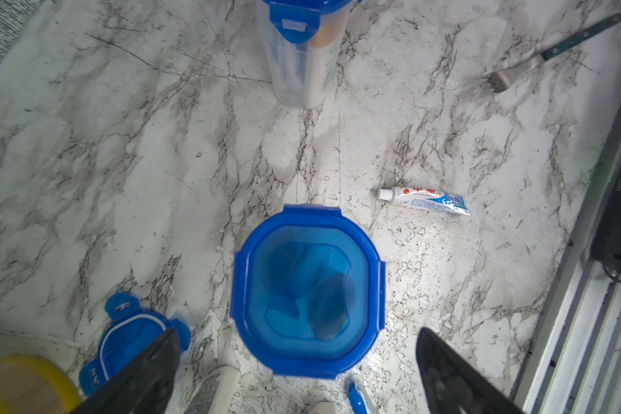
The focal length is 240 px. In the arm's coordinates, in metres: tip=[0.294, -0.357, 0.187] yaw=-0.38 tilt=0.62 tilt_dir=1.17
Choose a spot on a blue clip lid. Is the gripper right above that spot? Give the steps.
Blue clip lid: pixel (136, 327)
Where the gripper would land: (291, 319)
Offset right in the image ~ -0.160 m
Offset up in the image ~ -0.048 m
Image right, in the arm's axes = (cos(yaw), sin(yaw)) = (cos(-0.38), sin(-0.38)) = (0.929, -0.371)
Image up, in the arm's axes = (-sin(yaw), cos(yaw)) = (0.371, 0.929)
Move = offset right * image right + offset up * image up = -0.160 * (0.929, -0.371) + (-0.048) * (0.371, 0.929) = (-0.166, 0.015) m
Target = tip + move = (0.294, -0.357) + (-0.166, 0.015) = (0.128, -0.342) m
Distance to move = sqrt((-0.166)**2 + 0.015**2) = 0.167 m
Lined up (within 0.02 m)? 0.167 >= 0.02, so no
